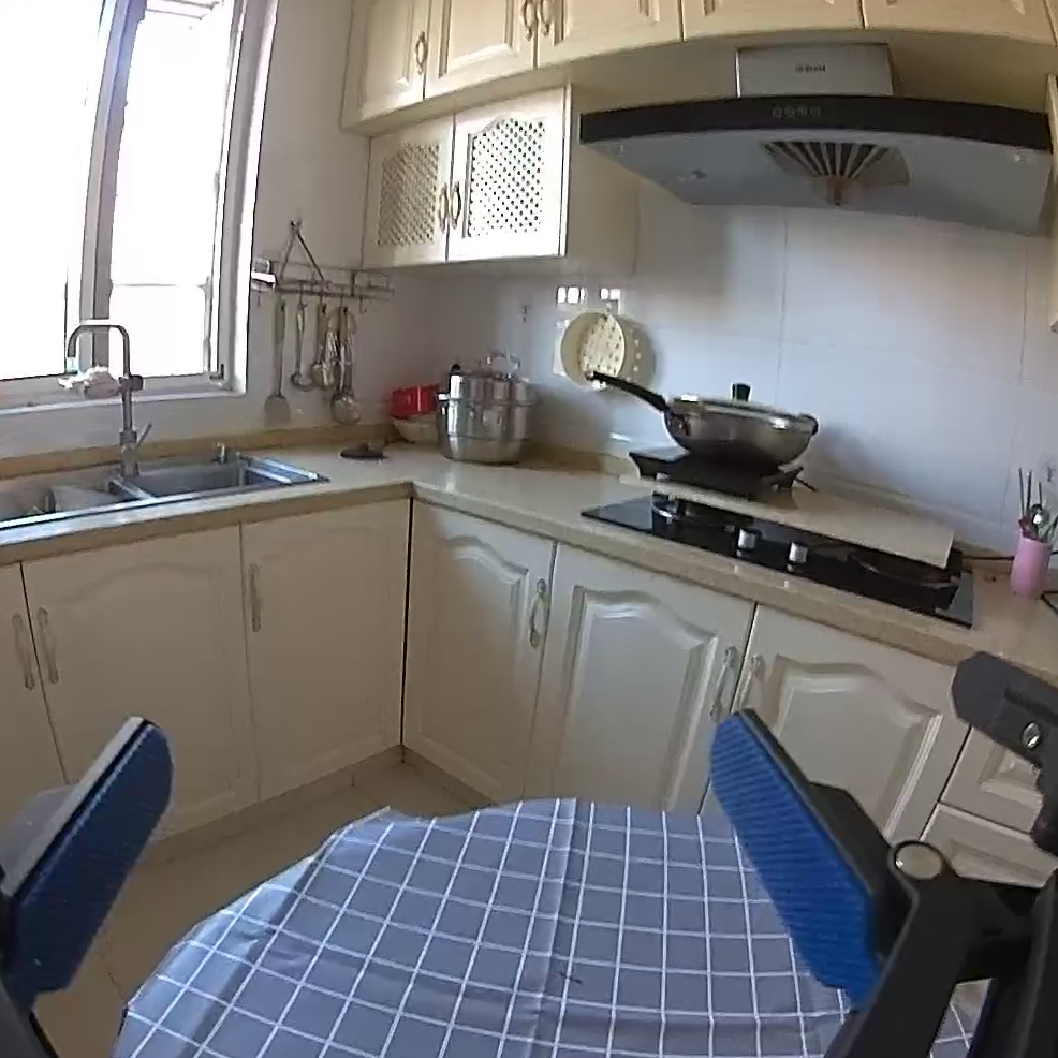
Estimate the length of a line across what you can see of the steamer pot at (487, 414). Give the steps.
Real span ≈ 25.8 cm
Edge pixels: (438, 408), (533, 408)
Span in pixels = 533 − 438 = 95 px
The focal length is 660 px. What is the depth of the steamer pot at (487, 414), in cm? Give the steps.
Depth = focal length × real span / span in pixels = 660 × 25.8 / 95 = 179.2 cm
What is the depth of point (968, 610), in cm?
81.7
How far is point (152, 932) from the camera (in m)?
1.048
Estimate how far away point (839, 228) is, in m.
1.183
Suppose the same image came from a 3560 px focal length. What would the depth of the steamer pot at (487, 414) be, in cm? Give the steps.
Depth = focal length × real span / span in pixels = 3560 × 25.8 / 95 = 966.8 cm
